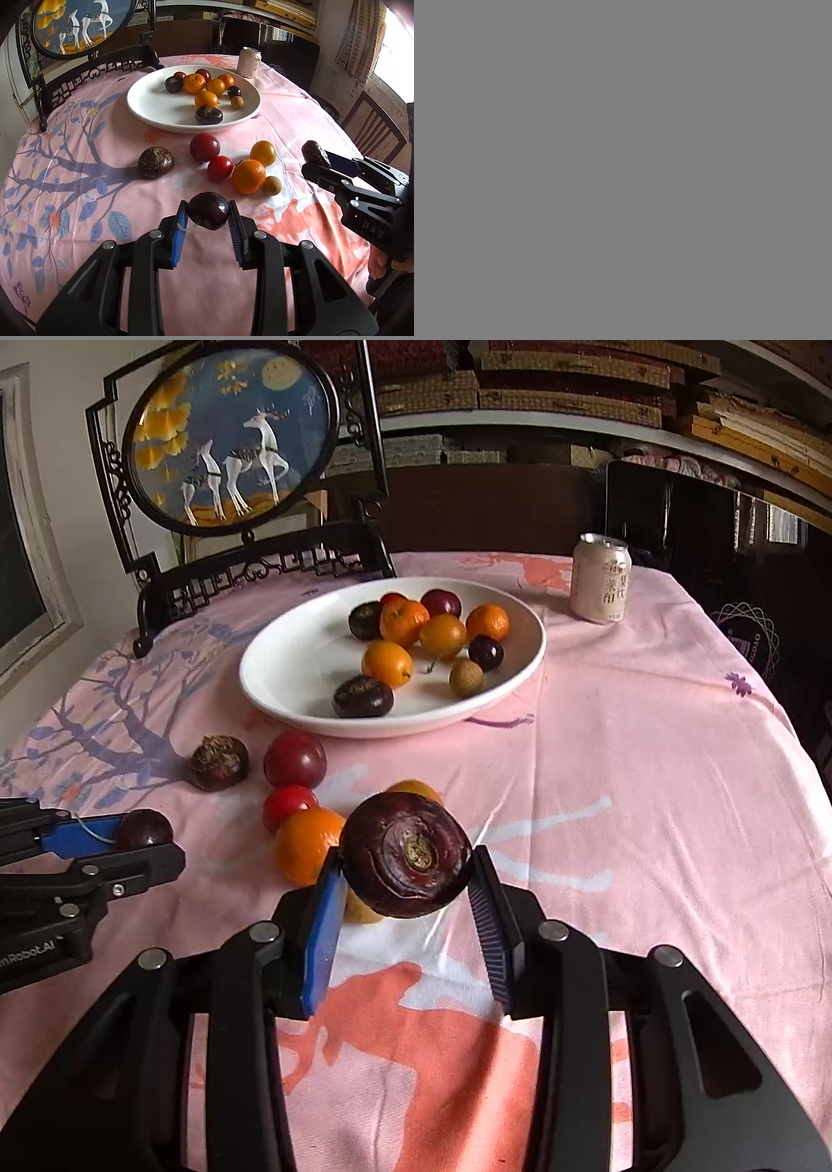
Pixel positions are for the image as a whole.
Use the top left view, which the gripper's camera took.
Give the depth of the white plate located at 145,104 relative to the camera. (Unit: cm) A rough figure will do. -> 27 centimeters.
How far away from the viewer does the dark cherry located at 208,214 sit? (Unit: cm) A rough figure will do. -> 10 centimeters.
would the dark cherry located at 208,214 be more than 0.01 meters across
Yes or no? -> Yes.
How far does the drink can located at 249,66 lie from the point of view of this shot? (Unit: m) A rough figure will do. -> 0.38 meters.
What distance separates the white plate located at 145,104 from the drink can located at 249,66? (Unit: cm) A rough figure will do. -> 31 centimeters.
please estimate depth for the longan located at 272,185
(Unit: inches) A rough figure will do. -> 7 inches.
